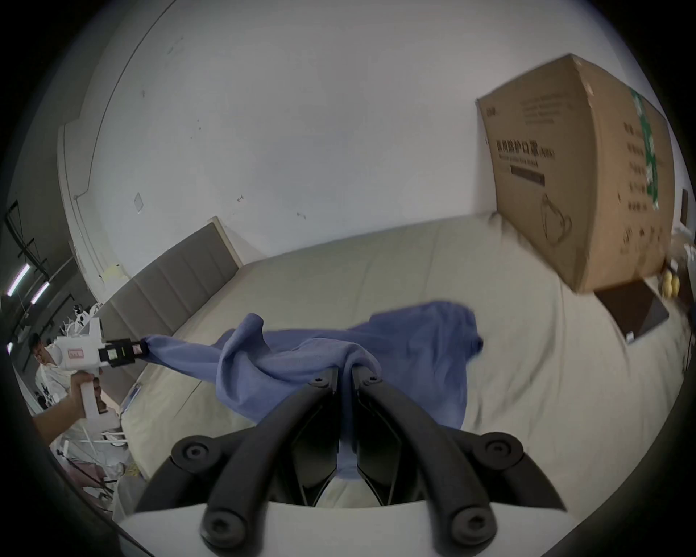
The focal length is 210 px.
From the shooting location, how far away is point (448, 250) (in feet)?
1.941

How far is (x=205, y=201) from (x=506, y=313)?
1565 mm

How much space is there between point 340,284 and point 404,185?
0.526 meters

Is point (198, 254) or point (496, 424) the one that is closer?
point (496, 424)

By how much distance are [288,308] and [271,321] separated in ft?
0.219

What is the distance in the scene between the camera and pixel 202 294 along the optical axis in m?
0.964

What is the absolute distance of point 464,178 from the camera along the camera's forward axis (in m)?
0.717

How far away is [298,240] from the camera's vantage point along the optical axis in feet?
3.597

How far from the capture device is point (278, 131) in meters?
0.767

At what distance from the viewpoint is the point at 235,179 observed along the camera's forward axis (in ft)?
3.137

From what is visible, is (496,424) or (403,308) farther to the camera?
(403,308)

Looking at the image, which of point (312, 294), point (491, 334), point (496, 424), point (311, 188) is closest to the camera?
point (496, 424)

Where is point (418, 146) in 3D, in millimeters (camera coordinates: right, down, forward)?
(285, -540, 695)

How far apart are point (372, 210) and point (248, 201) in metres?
0.695

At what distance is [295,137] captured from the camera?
2.547ft

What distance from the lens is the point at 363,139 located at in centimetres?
72.9

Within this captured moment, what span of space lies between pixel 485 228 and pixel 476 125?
43.9 cm

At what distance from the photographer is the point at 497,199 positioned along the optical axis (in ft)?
2.266

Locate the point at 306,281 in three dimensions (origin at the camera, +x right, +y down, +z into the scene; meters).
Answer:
(-0.149, 0.010, 0.724)

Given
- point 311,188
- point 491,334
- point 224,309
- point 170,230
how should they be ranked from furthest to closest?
point 170,230 > point 311,188 > point 224,309 > point 491,334

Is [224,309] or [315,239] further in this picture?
[315,239]

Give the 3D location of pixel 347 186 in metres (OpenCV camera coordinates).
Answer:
(-0.004, -0.416, 0.868)

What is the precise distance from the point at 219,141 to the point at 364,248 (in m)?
1.014
